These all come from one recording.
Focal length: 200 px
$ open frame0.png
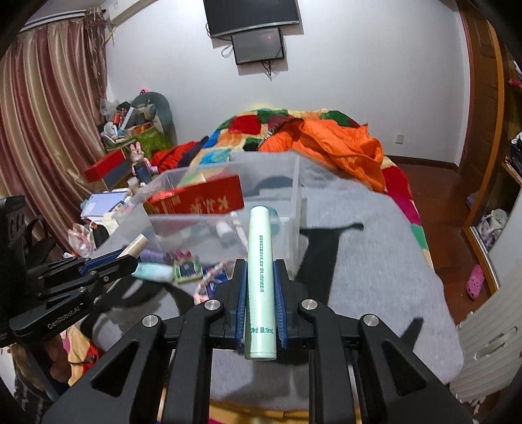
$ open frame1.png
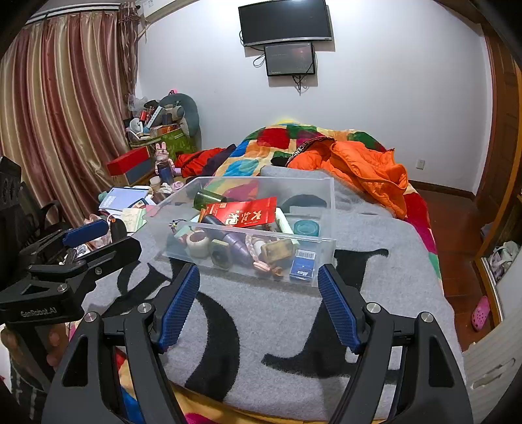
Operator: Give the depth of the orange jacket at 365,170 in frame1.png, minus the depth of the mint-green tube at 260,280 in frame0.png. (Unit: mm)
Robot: 359 millimeters
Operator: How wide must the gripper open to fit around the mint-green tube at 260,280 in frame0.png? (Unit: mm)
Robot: 13 millimeters
